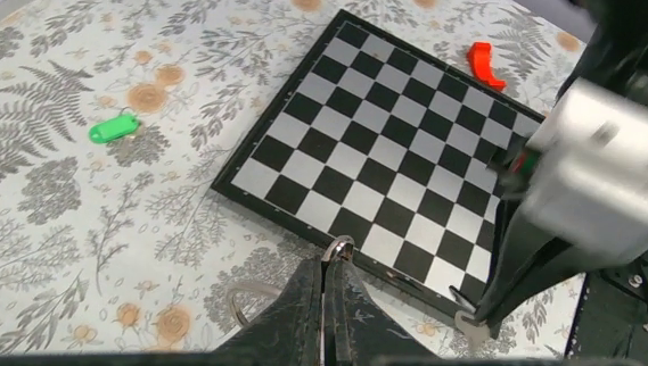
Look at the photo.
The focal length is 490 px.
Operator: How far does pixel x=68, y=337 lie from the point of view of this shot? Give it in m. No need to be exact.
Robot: 0.40
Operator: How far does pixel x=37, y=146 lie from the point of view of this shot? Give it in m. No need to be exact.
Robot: 0.48
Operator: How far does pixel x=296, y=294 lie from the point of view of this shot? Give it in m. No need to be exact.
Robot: 0.11
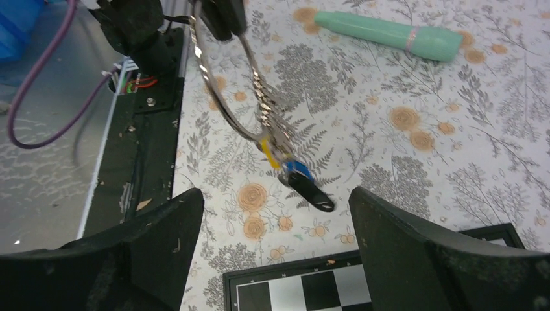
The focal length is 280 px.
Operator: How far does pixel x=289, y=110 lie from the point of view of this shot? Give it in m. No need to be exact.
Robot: 0.43
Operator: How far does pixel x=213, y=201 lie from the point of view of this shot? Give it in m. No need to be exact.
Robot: 0.38
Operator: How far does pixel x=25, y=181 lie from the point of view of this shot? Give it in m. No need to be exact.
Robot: 0.44
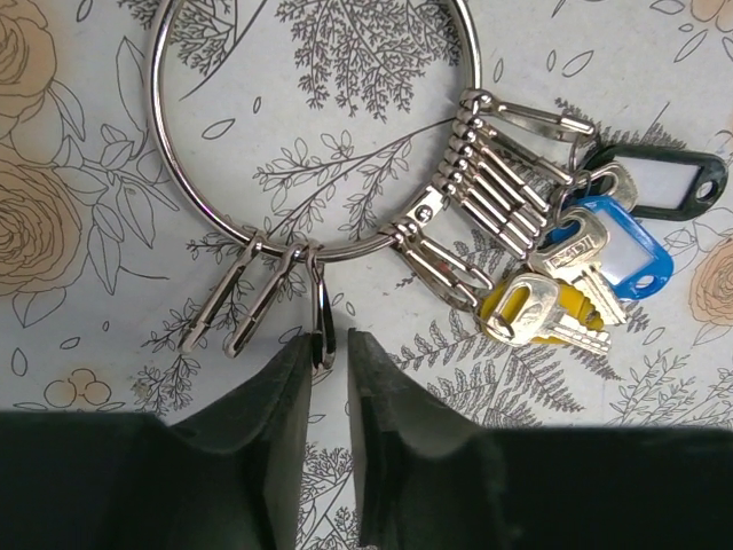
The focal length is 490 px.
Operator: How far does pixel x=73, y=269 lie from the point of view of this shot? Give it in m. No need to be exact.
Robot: 0.12
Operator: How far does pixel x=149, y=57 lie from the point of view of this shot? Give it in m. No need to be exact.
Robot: 0.11
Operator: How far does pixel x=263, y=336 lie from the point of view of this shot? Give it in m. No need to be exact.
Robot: 0.15
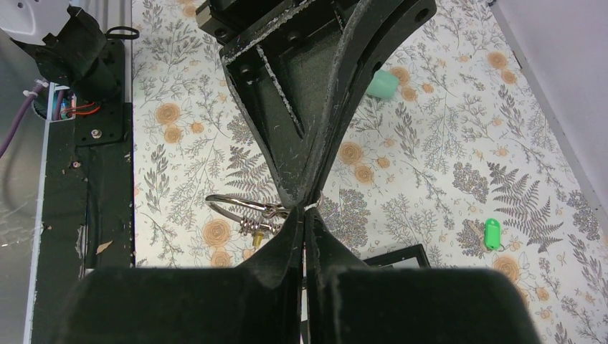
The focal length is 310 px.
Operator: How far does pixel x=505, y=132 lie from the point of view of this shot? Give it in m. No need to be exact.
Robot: 0.53
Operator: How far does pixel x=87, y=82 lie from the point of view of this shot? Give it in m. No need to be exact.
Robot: 0.45
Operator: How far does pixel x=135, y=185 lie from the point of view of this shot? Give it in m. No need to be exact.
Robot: 0.46
